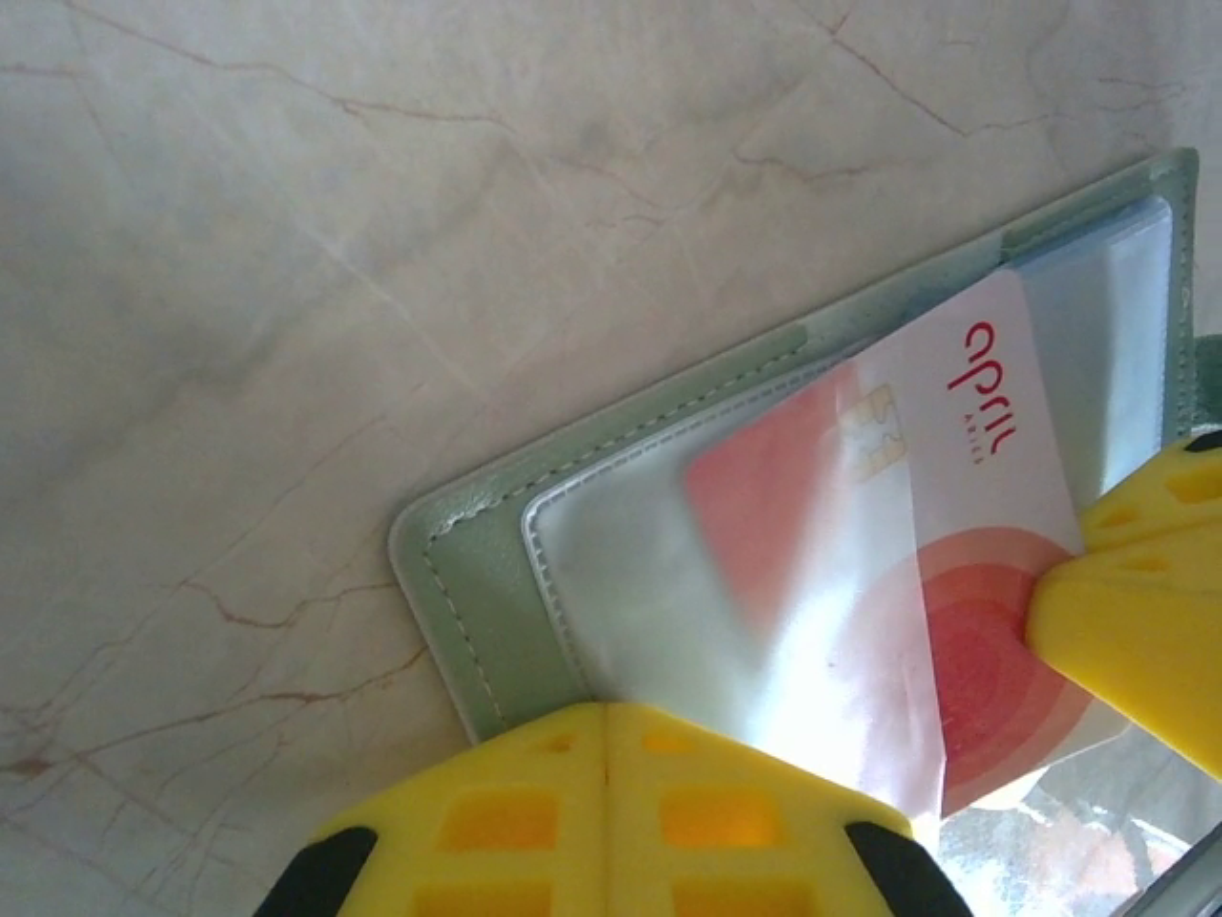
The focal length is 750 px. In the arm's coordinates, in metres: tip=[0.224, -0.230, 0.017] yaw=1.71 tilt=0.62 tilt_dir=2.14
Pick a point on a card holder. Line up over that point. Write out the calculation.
Card holder: pixel (461, 554)
Where the gripper would land: (588, 729)
Error right in the picture: about -0.017 m
Error up in the picture: about 0.028 m
Picture right, in the arm's axes = (cos(yaw), sin(yaw)) = (cos(1.71), sin(1.71)) = (-0.139, 0.990)
Picture up, in the arm's axes = (-sin(yaw), cos(yaw)) = (-0.990, -0.139)
Move = error right * picture right + error up * picture up = -0.017 * (-0.139, 0.990) + 0.028 * (-0.990, -0.139) = (-0.025, -0.021) m
Goal = tip + move = (0.224, -0.230) + (-0.025, -0.021) = (0.199, -0.251) m
Distance to move = sqrt((-0.025)^2 + (-0.021)^2) = 0.033 m
Lined up to begin with (within 0.02 m)? 0.033 >= 0.02, so no
